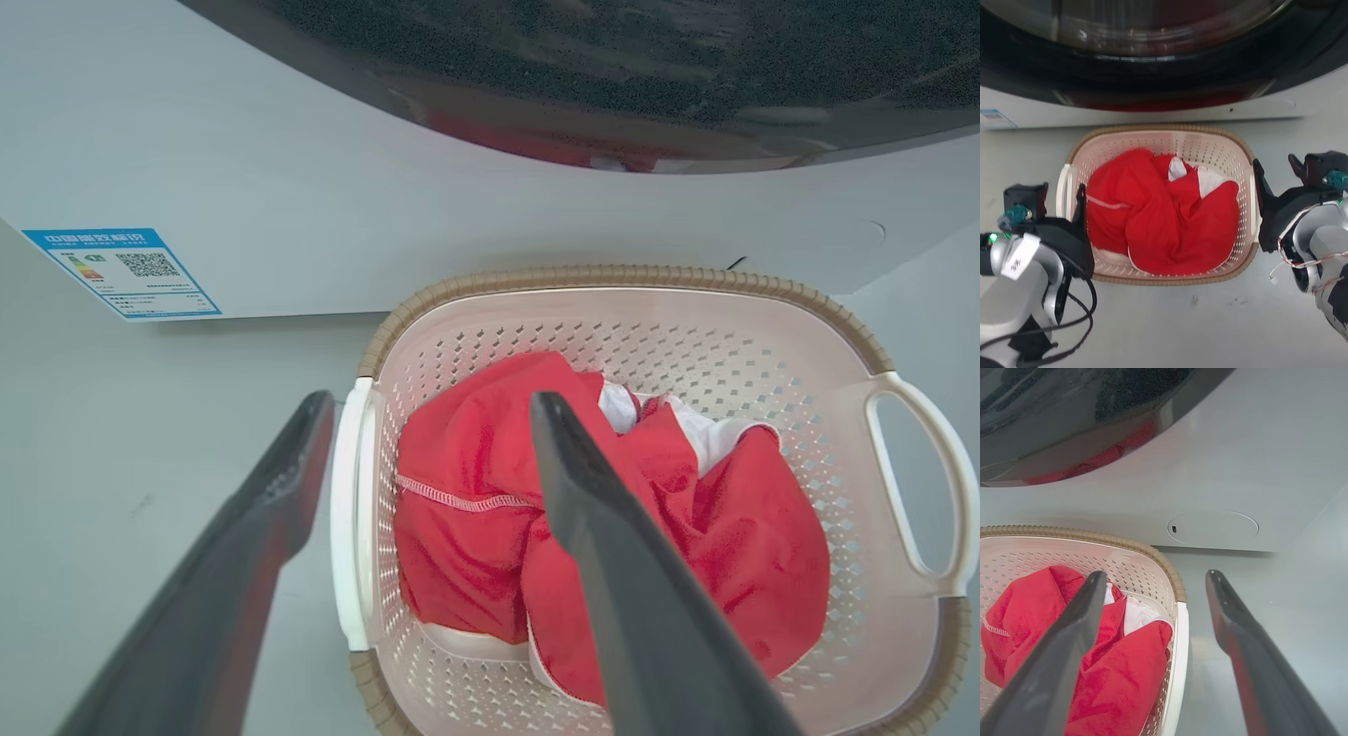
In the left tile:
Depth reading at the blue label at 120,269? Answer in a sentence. The blue label at 120,269 sits about 28.0 centimeters away.
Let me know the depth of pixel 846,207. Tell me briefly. Approximately 32.0 centimeters.
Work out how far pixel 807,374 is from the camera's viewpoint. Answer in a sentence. Pixel 807,374 sits about 31.3 centimeters away.
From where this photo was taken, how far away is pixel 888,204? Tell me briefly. Looks like 32.3 centimeters.
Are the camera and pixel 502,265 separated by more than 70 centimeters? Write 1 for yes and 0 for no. 0
